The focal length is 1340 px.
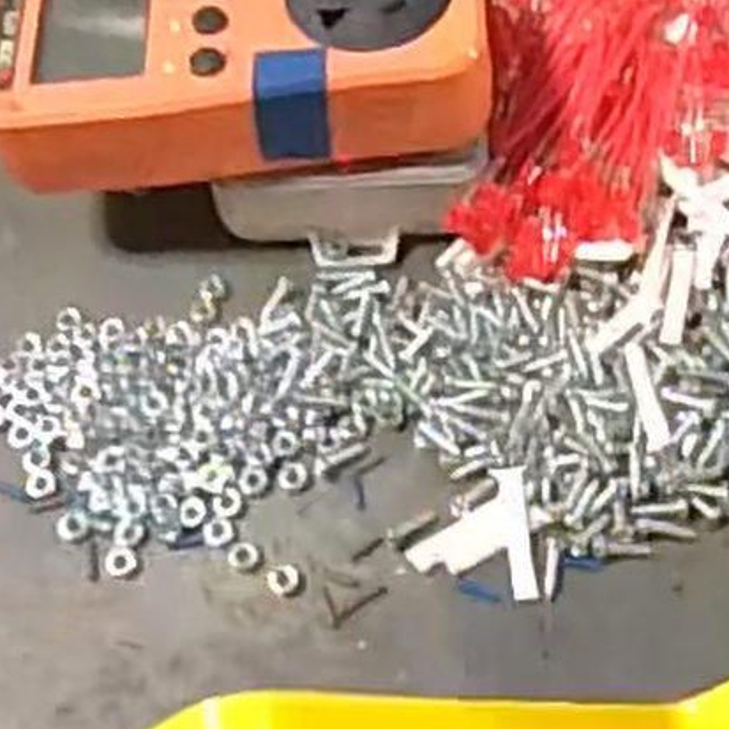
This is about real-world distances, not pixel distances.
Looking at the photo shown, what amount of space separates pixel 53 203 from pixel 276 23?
0.322 feet

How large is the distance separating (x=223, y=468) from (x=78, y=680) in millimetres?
60

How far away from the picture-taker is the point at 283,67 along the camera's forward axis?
322 mm

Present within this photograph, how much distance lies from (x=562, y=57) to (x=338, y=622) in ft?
0.534

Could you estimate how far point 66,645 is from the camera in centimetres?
32.5

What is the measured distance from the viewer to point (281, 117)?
1.073 feet

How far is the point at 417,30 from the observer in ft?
1.066

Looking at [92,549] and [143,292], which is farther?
[143,292]

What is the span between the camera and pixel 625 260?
34.6 centimetres

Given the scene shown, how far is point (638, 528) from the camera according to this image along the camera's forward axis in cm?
32.3

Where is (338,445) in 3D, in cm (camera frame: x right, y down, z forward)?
(-0.7, 2.0, 34.1)

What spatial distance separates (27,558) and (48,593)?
1.1 centimetres

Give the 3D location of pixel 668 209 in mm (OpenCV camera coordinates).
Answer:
(83, -43, 361)

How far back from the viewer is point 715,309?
346 millimetres

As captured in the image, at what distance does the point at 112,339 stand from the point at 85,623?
2.97 inches

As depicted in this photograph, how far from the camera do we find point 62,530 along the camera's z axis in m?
0.338

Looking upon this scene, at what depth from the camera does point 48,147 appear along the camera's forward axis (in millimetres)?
331

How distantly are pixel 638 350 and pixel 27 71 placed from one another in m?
0.168

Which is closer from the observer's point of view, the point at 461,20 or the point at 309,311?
the point at 461,20

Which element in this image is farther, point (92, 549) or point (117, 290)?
point (117, 290)

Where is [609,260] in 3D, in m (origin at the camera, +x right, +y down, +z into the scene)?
(0.064, -0.027, 0.346)
